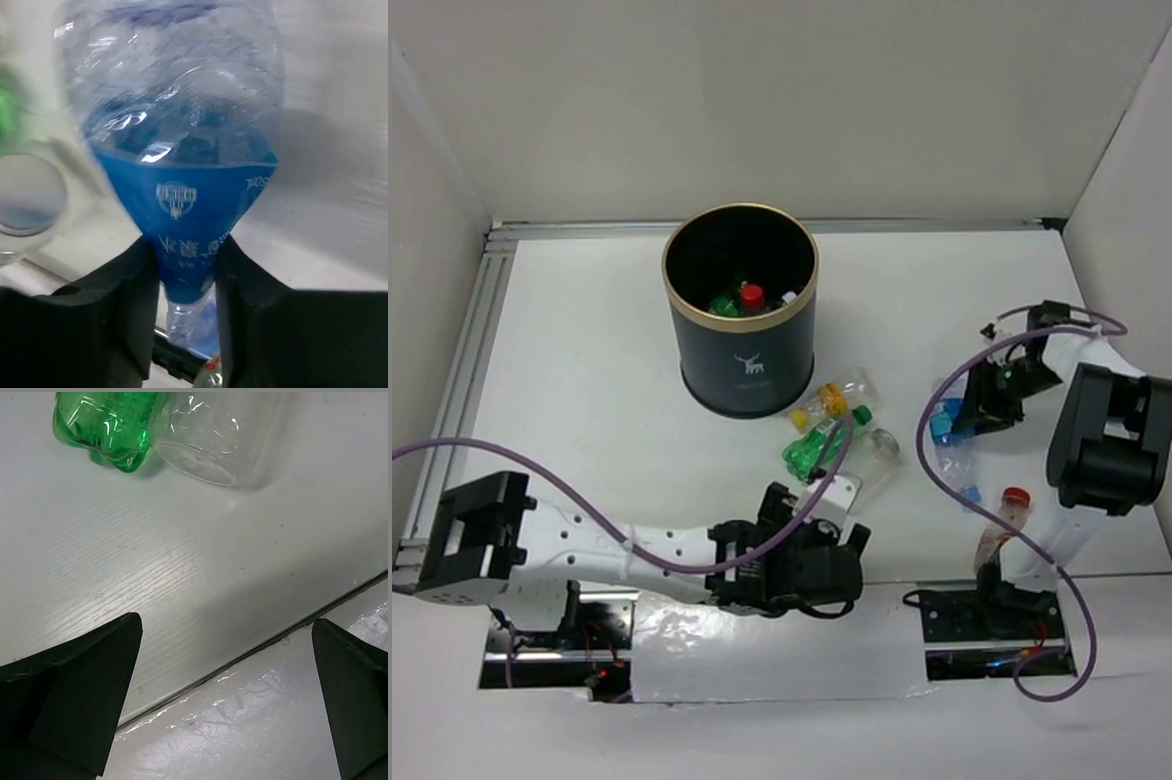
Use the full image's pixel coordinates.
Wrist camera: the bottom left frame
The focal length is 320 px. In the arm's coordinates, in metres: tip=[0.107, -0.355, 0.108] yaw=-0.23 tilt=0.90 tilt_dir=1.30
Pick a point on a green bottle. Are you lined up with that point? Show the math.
Green bottle: pixel (106, 430)
Spot straight below the gripper: (223, 613)
Gap right in the image ≈ -0.073 m
Gap up in the image ≈ 0.116 m
Image right, in the arm's axes = (cos(yaw), sin(yaw)) = (cos(-0.23), sin(-0.23)) = (0.974, -0.228)
Image up, in the arm's axes = (-sin(yaw), cos(yaw)) = (0.228, 0.974)
Move = gap right * image right + gap up * image up = -0.073 * (0.974, -0.228) + 0.116 * (0.228, 0.974) = (-0.045, 0.130) m
Goal = tip + move = (0.107, -0.355) + (-0.045, 0.130) = (0.062, -0.225) m
Distance to move = sqrt((-0.045)^2 + 0.130^2) = 0.138 m
Lined up (within 0.02 m)? 0.138 >= 0.02, so no
